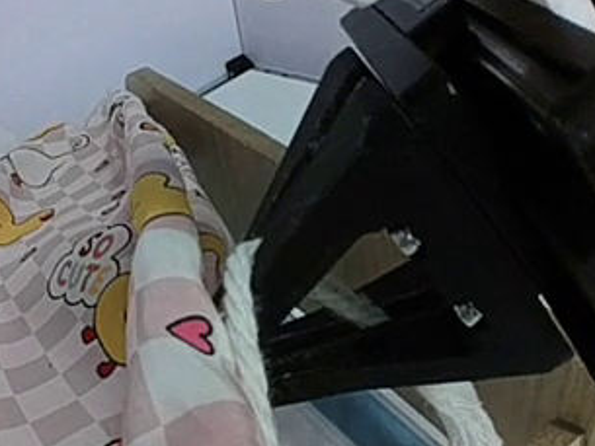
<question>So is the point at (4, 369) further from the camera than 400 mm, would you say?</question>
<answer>No</answer>
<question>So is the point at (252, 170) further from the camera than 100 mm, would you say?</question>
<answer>Yes</answer>
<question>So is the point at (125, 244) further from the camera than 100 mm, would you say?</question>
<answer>Yes</answer>
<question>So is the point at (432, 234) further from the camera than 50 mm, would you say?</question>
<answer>Yes</answer>
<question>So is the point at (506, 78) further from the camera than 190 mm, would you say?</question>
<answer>No</answer>
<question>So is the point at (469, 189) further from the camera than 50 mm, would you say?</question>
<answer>Yes</answer>
